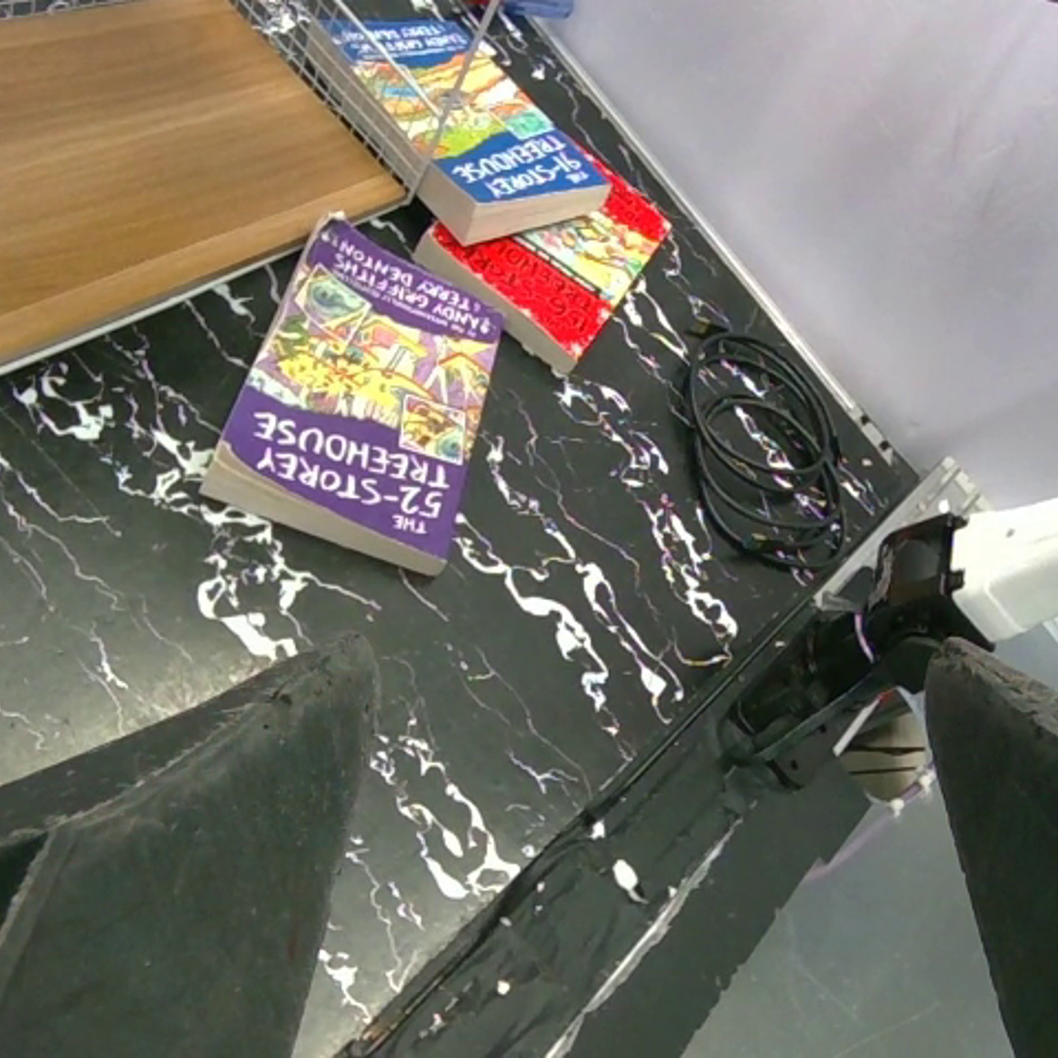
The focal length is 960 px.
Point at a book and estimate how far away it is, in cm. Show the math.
Location: (353, 424)
Edge pixels: (260, 353), (475, 433)
Span in the image = sqrt((475 - 260)^2 + (433 - 353)^2) = 229 px
Real span ≈ 12.7 cm
Depth = focal length * real span / span in the image = 960 * 12.7 / 229 = 53.2 cm
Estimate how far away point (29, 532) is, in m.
0.44
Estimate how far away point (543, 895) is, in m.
0.50
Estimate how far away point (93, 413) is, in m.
0.48
